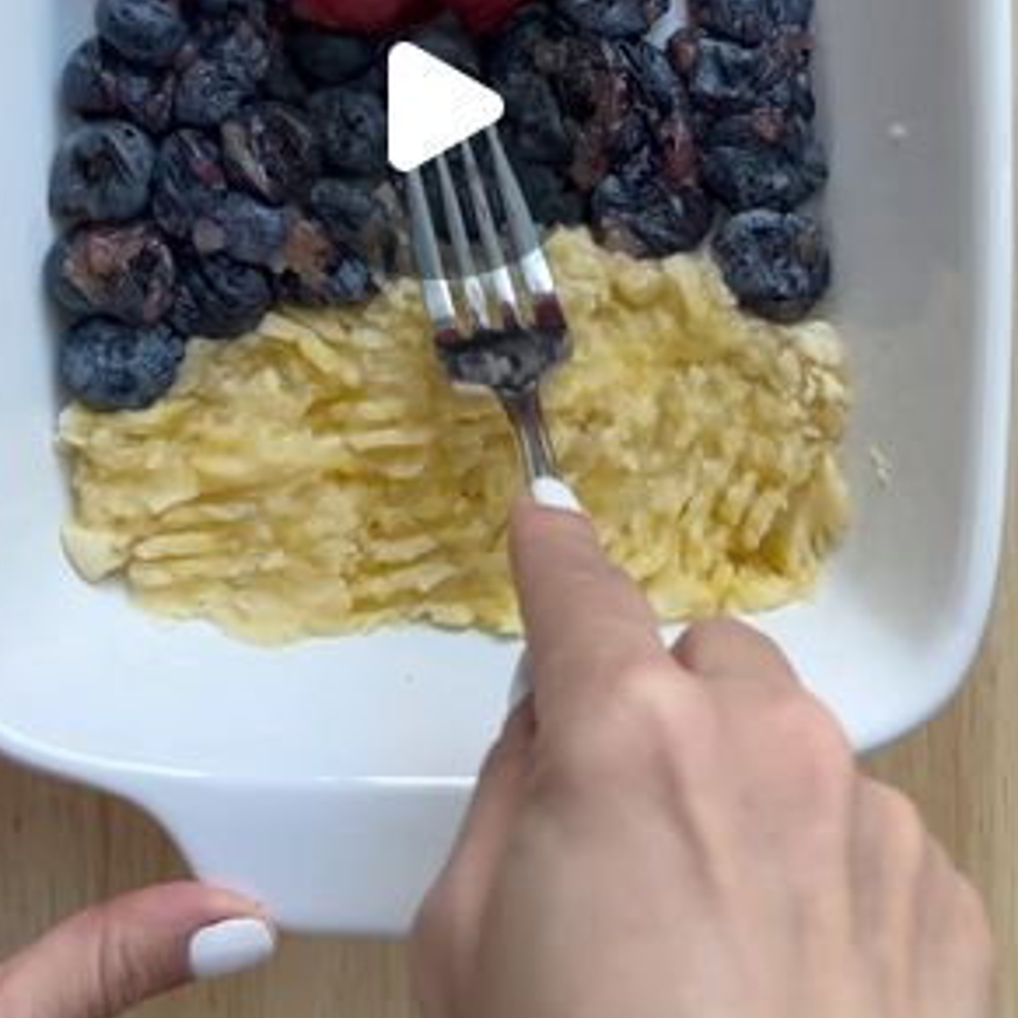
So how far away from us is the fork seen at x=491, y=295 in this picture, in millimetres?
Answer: Depth: 564 mm.
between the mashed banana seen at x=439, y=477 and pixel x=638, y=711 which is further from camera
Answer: The mashed banana seen at x=439, y=477.
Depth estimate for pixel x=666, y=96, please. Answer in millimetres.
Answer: It's roughly 583 mm from the lens.
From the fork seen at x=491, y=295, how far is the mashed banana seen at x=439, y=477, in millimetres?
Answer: About 37 mm.
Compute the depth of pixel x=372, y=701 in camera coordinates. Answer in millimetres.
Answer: The depth is 560 mm.
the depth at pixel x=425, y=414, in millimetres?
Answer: 574 mm or so.
